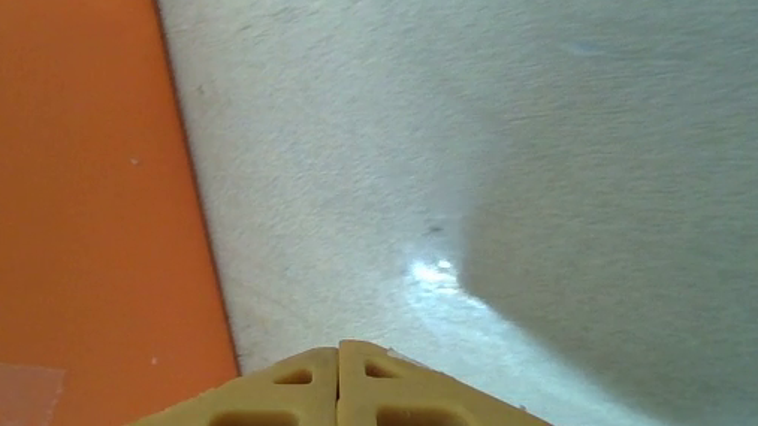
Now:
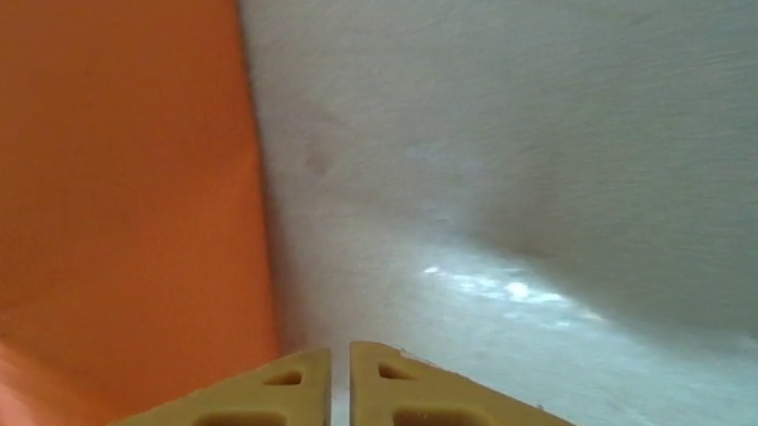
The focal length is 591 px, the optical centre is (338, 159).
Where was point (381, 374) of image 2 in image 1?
on the gripper
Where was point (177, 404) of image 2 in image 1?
on the gripper
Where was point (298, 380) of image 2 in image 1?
on the gripper
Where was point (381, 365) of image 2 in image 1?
on the gripper
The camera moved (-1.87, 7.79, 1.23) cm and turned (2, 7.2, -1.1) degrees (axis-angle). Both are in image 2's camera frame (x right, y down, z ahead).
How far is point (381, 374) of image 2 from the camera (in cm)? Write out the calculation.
Same point in image 1: it moves with the camera, so can't triangulate
Depth ≈ 8.2 cm
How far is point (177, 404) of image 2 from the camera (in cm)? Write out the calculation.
Same point in image 1: it moves with the camera, so can't triangulate
Depth ≈ 7.2 cm
